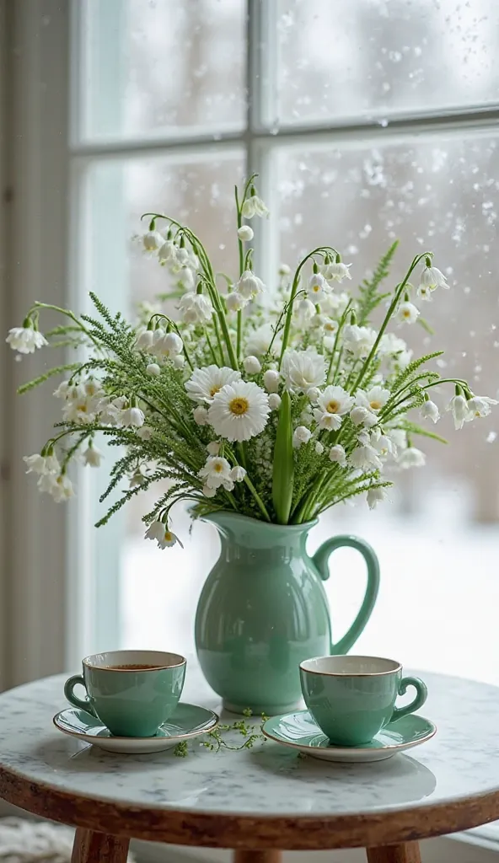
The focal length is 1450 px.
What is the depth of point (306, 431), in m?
1.25
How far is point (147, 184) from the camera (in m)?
1.83
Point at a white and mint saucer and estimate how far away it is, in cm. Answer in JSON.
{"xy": [324, 750], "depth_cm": 115.8}
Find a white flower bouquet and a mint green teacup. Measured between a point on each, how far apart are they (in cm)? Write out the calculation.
White flower bouquet: at (245, 384), depth ≈ 122.4 cm
Mint green teacup: at (356, 695), depth ≈ 115.6 cm
Offset across the image ≈ 26.6 cm
Depth offset = 122.4 - 115.6 = 6.8 cm
Distance = √(offset across the image² + depth offset²) = √(26.6² + 6.8²) = 27.5 cm
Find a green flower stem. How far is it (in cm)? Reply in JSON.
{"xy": [389, 316], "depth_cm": 131.9}
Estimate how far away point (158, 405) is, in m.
1.31
